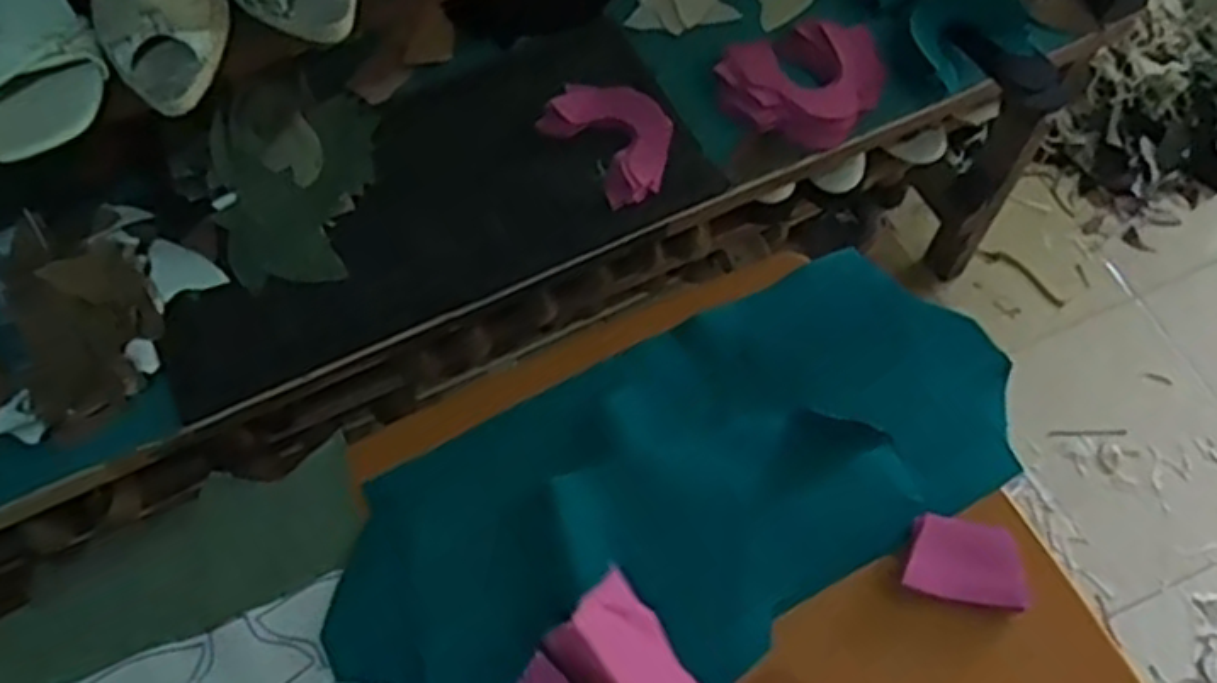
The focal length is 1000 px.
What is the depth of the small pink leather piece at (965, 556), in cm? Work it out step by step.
Edges: (904, 569), (1029, 594)
True size: about 8.7 cm
Size in pixels = sqrt((1029 - 904)^2 + (594 - 569)^2) = 127 px
Distance from the camera = focal length * true size / size in pixels = 1000 * 8.7 / 127 = 68.5 cm
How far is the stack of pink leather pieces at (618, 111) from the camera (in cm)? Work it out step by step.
Edges: (566, 85), (661, 185)
True size: about 13.2 cm
Size in pixels = sqrt((661 - 566)^2 + (185 - 85)^2) = 138 px
Distance from the camera = focal length * true size / size in pixels = 1000 * 13.2 / 138 = 95.7 cm
